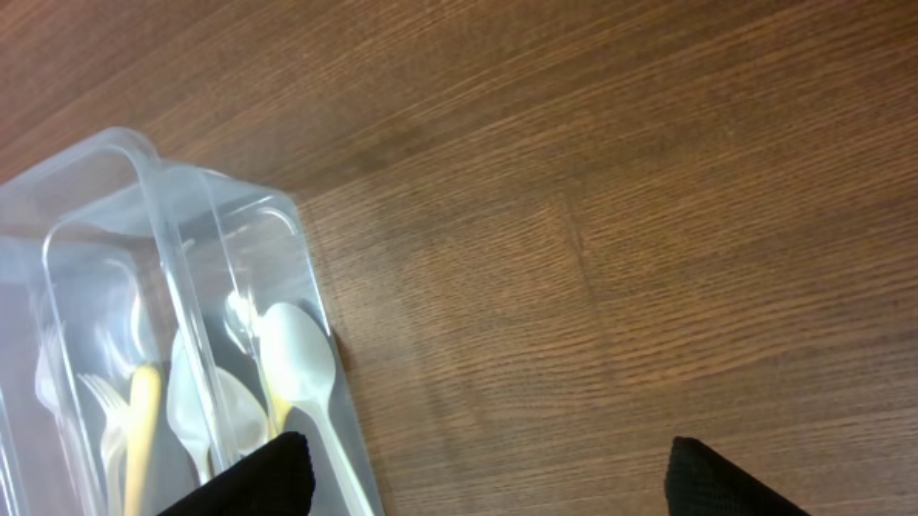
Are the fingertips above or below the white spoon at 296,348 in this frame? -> below
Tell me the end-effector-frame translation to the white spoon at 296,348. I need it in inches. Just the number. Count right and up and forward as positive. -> (-4.3, -3.2, 6.5)
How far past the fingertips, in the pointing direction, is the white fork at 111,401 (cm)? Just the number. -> 19.9
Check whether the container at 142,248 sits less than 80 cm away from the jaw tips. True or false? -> true
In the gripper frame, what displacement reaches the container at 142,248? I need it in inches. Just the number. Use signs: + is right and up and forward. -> (-8.9, -1.8, 8.9)
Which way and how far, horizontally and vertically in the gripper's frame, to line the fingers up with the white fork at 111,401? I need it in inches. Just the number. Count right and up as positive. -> (-10.2, -5.8)
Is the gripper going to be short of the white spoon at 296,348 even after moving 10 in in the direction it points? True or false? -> false
